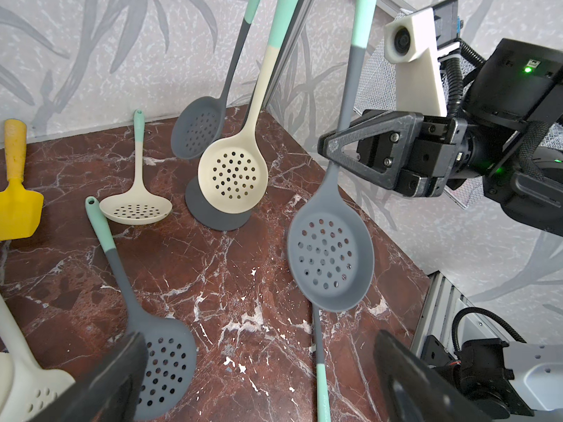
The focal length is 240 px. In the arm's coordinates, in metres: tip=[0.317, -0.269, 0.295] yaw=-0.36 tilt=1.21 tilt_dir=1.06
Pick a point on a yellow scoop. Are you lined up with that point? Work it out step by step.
Yellow scoop: pixel (6, 213)
Going straight down, the gripper lands at: (176, 400)
Error right in the image ~ -0.265 m
Error up in the image ~ 0.180 m
Image right, in the arm's axes = (cos(yaw), sin(yaw)) = (cos(-0.36), sin(-0.36)) = (0.936, -0.352)
Image up, in the arm's axes = (-sin(yaw), cos(yaw)) = (0.352, 0.936)
Move = error right * image right + error up * image up = -0.265 * (0.936, -0.352) + 0.180 * (0.352, 0.936) = (-0.185, 0.262) m
Goal = tip + move = (0.317, -0.269) + (-0.185, 0.262) = (0.132, -0.007) m
Length of the move = sqrt((-0.185)**2 + 0.262**2) = 0.321 m
Lined up (within 0.02 m)? 0.321 >= 0.02, so no
